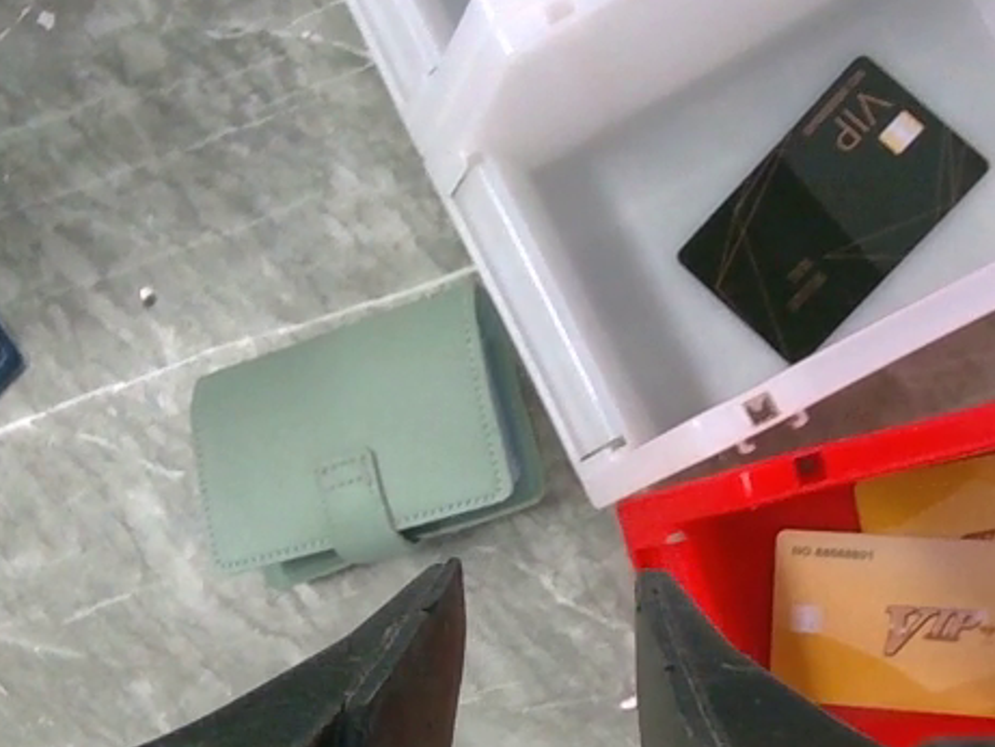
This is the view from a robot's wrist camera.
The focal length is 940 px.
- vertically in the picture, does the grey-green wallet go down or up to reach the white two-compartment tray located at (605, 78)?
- up
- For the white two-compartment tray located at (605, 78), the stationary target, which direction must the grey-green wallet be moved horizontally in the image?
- right
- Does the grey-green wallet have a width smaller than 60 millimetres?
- no
